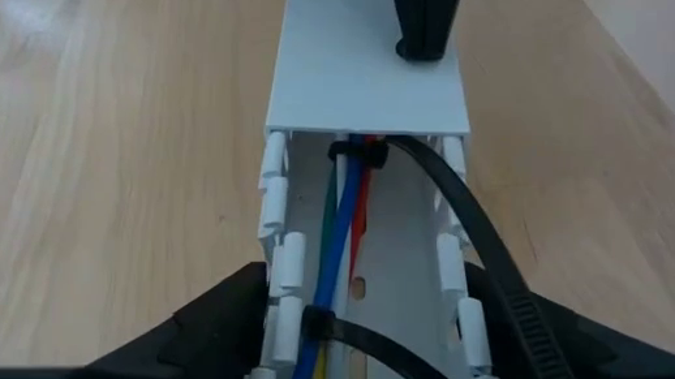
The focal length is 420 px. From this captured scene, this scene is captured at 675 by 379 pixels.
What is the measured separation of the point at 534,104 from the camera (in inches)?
6.97

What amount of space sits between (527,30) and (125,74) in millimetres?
190

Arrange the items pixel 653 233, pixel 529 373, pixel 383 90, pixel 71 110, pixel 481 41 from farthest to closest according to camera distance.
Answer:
pixel 481 41
pixel 71 110
pixel 653 233
pixel 383 90
pixel 529 373

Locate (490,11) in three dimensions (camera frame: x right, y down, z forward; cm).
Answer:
(7.7, -8.9, 21.6)

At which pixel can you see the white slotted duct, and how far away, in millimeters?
(370, 93), 115 millimeters

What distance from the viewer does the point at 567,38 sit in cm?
20.2

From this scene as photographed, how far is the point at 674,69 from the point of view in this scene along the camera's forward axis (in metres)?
0.188

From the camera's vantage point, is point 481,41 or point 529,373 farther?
point 481,41

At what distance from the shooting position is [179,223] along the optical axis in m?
0.147

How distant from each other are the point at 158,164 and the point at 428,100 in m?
0.107

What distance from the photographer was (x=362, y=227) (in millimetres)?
137

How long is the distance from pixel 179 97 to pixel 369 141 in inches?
4.04

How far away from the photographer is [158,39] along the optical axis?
8.23 inches

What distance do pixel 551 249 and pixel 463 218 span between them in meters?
0.069

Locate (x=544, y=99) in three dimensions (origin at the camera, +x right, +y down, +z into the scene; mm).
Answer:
(86, -37, 179)

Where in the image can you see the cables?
(336, 250)

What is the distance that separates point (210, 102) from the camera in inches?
7.18

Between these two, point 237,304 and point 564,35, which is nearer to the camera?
point 237,304

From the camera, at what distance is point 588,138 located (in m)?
0.166
